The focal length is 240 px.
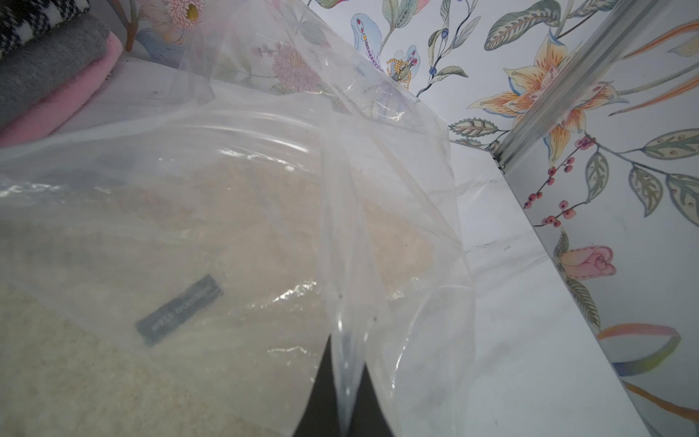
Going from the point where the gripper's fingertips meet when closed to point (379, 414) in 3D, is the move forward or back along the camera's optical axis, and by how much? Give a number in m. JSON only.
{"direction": "back", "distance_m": 0.035}

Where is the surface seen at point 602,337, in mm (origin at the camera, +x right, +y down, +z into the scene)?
(361, 164, 338)

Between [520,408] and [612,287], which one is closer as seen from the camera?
[520,408]

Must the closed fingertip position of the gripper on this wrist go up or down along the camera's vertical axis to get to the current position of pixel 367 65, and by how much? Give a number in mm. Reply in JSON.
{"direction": "up", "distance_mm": 297}

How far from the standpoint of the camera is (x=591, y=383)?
0.821 feet

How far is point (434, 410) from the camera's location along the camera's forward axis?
7.84 inches

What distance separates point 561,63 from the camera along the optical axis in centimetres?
42.7

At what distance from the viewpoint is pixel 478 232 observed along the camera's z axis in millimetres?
348

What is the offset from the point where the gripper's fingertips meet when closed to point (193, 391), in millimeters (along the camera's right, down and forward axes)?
(-100, 64, 70)

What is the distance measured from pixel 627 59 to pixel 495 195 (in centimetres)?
26.2

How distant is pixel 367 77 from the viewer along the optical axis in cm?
45.8

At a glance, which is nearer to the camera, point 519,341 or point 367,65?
point 519,341

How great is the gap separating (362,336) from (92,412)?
183 mm

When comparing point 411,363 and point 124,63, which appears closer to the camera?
point 411,363

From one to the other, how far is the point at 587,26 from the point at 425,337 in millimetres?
522

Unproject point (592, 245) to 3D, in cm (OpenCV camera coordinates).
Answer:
(38.2, 5.0, 37.1)

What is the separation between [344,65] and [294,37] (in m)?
0.095

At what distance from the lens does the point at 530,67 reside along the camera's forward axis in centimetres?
43.6

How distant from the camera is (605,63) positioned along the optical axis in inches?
15.44

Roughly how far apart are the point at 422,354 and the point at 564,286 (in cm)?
24.5

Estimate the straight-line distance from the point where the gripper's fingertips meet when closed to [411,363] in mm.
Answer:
157

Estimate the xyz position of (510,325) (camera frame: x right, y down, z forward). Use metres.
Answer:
(0.186, 0.118, 0.267)

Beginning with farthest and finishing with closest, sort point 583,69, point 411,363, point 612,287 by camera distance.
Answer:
point 583,69, point 612,287, point 411,363

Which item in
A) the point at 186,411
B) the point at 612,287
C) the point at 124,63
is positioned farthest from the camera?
the point at 124,63

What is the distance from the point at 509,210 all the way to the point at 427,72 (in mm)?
270

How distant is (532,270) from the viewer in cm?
32.9

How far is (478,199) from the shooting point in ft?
1.296
